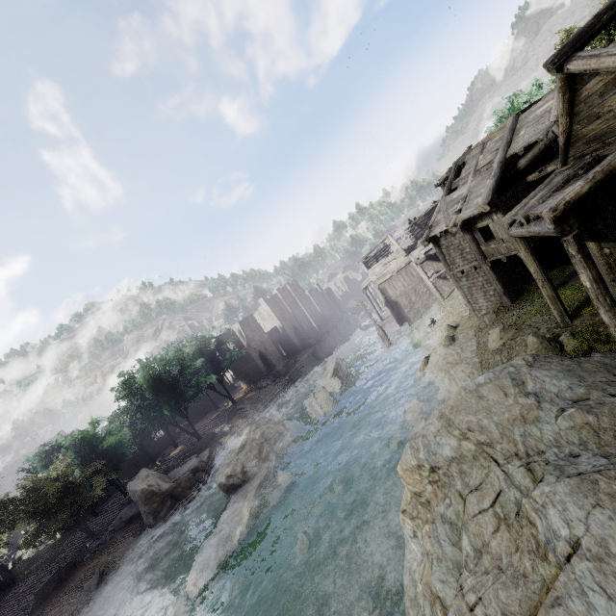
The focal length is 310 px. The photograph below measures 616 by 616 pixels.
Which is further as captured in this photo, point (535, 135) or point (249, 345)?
point (249, 345)

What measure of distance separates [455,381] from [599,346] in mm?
7020

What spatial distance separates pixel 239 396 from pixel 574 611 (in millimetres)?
47383

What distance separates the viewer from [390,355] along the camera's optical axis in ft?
97.6

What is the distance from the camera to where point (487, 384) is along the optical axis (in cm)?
919

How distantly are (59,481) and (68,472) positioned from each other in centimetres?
266

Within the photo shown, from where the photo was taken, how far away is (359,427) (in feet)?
69.3

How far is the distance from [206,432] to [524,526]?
127 ft

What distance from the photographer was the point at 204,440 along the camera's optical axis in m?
35.2

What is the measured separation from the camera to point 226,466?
21891 mm

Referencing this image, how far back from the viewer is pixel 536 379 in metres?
8.43

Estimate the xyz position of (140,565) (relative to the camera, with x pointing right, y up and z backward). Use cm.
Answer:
(-1089, -1669, -1997)

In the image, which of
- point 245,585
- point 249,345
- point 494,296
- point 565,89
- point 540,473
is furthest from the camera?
point 249,345

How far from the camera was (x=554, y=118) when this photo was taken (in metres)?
13.9

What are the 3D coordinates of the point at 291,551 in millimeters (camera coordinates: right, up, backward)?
(-800, -11540, -14625)

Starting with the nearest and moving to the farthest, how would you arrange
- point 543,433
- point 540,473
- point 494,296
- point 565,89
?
point 540,473 < point 543,433 < point 565,89 < point 494,296

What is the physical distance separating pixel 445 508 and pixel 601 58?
11038mm

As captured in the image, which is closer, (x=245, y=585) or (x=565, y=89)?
(x=565, y=89)

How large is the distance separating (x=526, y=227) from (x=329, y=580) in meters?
14.9

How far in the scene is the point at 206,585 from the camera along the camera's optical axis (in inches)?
601

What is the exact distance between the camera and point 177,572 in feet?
58.9

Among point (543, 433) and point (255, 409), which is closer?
point (543, 433)

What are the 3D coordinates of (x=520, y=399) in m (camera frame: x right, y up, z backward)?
(5.59, -2.42, -8.11)
